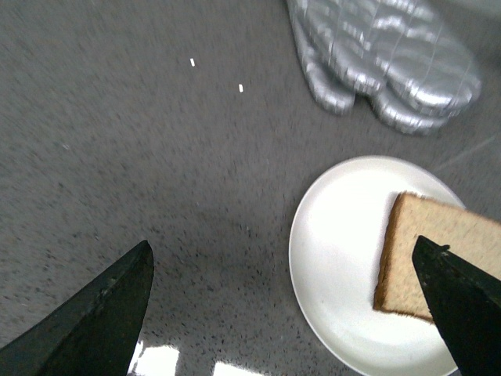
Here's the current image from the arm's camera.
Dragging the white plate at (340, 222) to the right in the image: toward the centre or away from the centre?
away from the centre
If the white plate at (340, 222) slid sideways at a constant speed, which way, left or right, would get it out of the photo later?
left
